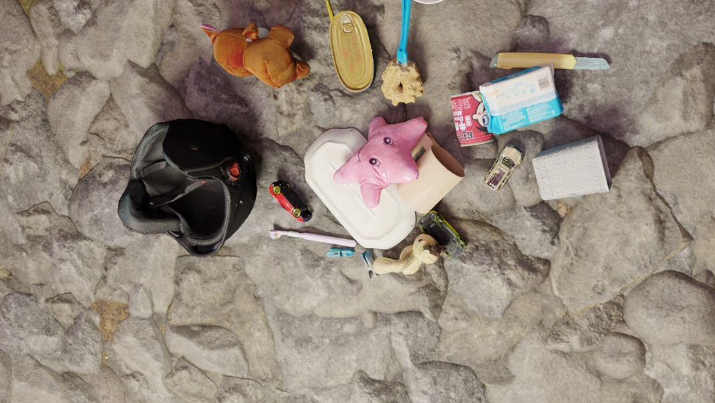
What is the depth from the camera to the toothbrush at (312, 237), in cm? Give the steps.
Edges: (269, 233), (356, 242)
Physical size across the view: about 18.0 cm
Apparent size = sqrt((356 - 269)^2 + (242 - 233)^2) = 87 px
Focal length: about 610 px
Distance from the camera = focal length * physical size / apparent size = 610 * 18.0 / 87 = 126.2 cm
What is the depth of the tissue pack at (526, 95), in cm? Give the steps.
Edges: (486, 110), (555, 88)
Physical size across the view: about 12.5 cm
Apparent size = sqrt((555 - 486)^2 + (110 - 88)^2) = 72 px
Distance from the camera = focal length * physical size / apparent size = 610 * 12.5 / 72 = 105.9 cm
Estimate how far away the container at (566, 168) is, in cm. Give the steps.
Edges: (536, 180), (607, 162)
Physical size across the view: about 12.6 cm
Apparent size = sqrt((607 - 536)^2 + (180 - 162)^2) = 73 px
Distance from the camera = focal length * physical size / apparent size = 610 * 12.6 / 73 = 105.3 cm
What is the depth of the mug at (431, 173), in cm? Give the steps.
Edges: (401, 198), (448, 151)
Physical size across the view: about 12.3 cm
Apparent size = sqrt((448 - 401)^2 + (198 - 151)^2) = 66 px
Distance from the camera = focal length * physical size / apparent size = 610 * 12.3 / 66 = 113.7 cm
